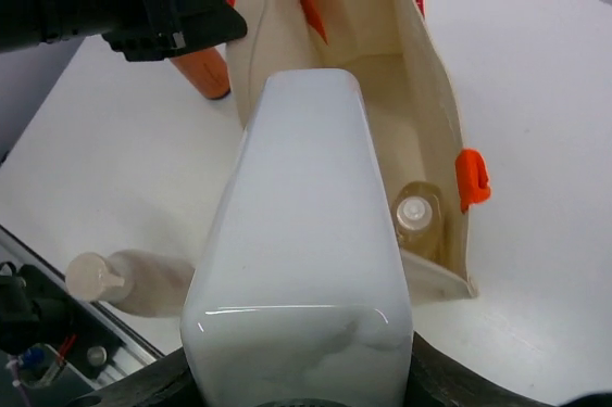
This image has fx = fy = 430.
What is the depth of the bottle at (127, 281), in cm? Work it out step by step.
Real size ≈ 6.5 cm
Opposite edges: (121, 310), (134, 250)
Apparent size = √((134 - 121)² + (310 - 250)²) = 61 px
Distance from the camera = focal length × real size / apparent size = 430 × 6.5 / 61 = 45.8 cm
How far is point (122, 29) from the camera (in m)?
0.276
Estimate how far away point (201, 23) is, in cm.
30.0
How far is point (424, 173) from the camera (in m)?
0.527
